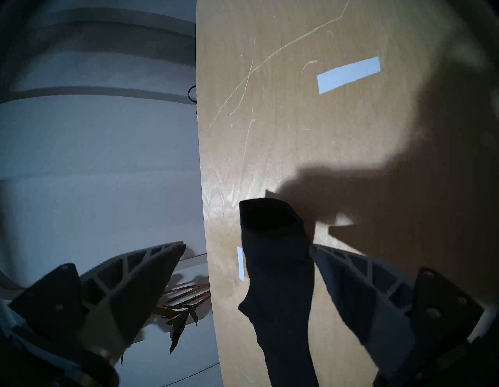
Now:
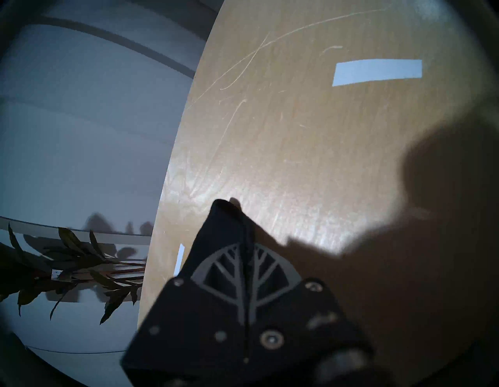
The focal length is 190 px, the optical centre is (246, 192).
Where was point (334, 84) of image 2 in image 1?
[320, 92]
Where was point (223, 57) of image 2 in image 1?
[219, 86]
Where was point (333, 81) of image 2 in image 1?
[319, 90]
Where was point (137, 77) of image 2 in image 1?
[132, 119]
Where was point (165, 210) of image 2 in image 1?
[212, 226]
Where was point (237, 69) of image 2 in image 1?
[237, 95]
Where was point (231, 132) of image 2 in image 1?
[251, 147]
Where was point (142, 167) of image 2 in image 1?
[164, 198]
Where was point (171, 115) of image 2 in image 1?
[174, 143]
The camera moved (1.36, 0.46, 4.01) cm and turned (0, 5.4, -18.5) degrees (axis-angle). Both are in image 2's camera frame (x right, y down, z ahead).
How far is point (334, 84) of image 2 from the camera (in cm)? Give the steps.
In image 1: (320, 92)
Lens distortion: too large to triangulate
Estimated depth ≈ 9.4 cm
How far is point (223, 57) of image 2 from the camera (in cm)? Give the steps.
In image 1: (219, 86)
Lens distortion: too large to triangulate
Estimated depth ≈ 19.4 cm
